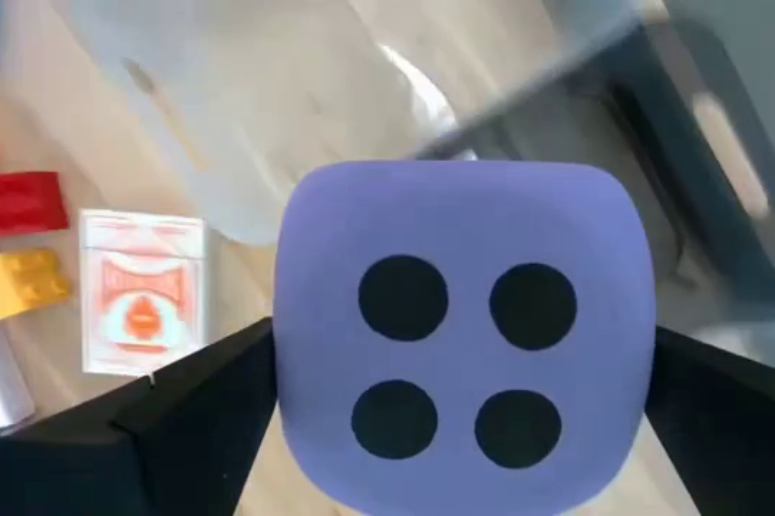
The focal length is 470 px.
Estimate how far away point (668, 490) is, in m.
0.285
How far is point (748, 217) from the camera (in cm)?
21.3
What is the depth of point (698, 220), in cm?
24.4
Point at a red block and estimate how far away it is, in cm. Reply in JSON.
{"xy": [7, 202], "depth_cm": 24.5}
